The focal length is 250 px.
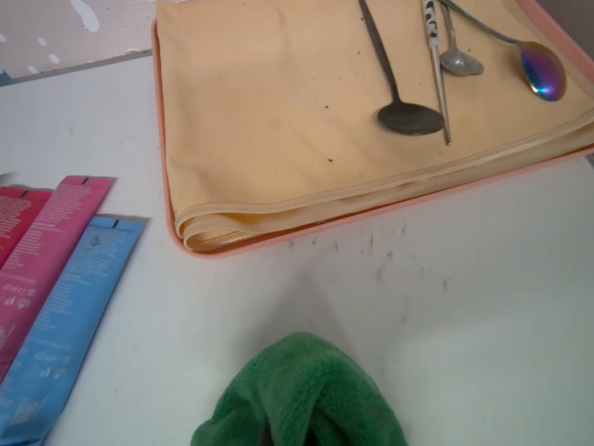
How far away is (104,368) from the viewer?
0.516 ft

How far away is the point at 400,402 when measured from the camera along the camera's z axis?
0.505ft

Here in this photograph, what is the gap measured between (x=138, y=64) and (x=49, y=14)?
0.357ft

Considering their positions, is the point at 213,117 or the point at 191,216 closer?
the point at 191,216

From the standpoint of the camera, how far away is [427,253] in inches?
7.20

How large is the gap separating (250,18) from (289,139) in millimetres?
137

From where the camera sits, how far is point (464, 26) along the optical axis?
0.24 m

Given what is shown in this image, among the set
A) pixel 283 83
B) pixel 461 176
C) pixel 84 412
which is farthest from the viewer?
pixel 283 83

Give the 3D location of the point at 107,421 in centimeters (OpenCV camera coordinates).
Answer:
(-11.6, 11.3, 14.8)

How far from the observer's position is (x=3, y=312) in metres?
0.15

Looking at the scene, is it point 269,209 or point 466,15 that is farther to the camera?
point 466,15

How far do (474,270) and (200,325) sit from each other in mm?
193

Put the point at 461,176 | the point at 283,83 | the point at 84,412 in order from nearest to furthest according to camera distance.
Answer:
the point at 84,412 < the point at 461,176 < the point at 283,83

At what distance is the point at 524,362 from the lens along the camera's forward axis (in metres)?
0.16

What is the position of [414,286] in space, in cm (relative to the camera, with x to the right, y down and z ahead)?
(8.1, 4.1, 17.6)

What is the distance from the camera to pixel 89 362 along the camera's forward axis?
15.8 cm

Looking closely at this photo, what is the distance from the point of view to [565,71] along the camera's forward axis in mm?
225

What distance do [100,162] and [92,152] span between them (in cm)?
1.4

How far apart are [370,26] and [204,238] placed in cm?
23.7

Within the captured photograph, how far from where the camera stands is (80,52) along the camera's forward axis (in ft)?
0.87

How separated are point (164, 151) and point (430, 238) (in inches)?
8.46

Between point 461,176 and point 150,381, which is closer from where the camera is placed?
point 150,381

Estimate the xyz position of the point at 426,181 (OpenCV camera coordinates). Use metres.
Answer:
(0.100, -0.030, 0.197)
